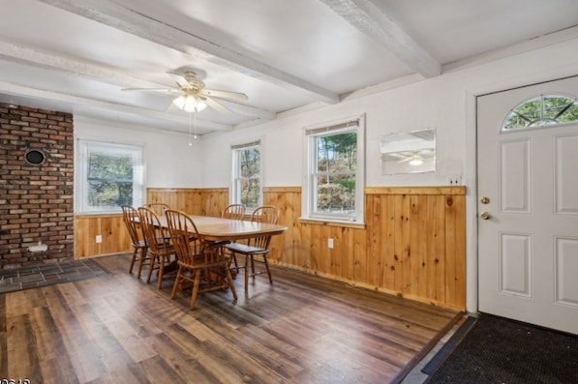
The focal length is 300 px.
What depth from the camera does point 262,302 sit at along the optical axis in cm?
287

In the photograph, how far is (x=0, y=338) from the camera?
213cm

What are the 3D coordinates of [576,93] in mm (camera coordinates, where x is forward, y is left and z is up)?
(2214, -2104, 724)

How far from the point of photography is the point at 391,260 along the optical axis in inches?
125

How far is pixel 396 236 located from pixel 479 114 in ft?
4.46

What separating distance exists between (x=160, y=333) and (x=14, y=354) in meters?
0.86

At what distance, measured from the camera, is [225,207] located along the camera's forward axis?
550 centimetres

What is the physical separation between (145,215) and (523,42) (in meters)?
3.96

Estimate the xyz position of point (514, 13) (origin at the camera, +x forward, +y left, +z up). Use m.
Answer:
(2.02, -1.51, 1.20)

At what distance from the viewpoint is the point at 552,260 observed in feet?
7.64

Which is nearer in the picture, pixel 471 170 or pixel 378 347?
pixel 378 347

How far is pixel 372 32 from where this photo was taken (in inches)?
80.0

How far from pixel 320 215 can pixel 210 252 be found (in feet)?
5.16

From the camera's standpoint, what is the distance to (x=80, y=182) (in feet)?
15.3

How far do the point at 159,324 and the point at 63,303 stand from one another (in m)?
1.16

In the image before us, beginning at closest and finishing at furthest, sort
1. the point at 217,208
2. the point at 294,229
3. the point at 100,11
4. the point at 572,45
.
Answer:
the point at 100,11, the point at 572,45, the point at 294,229, the point at 217,208

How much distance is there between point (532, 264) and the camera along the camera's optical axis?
2410 millimetres

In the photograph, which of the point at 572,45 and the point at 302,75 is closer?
the point at 572,45

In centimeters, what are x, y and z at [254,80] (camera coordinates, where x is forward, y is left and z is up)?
(326, 38, 121)

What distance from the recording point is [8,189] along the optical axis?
401 centimetres

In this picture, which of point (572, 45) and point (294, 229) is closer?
point (572, 45)

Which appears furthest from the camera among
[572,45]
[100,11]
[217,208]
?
[217,208]

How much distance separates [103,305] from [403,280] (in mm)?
2874
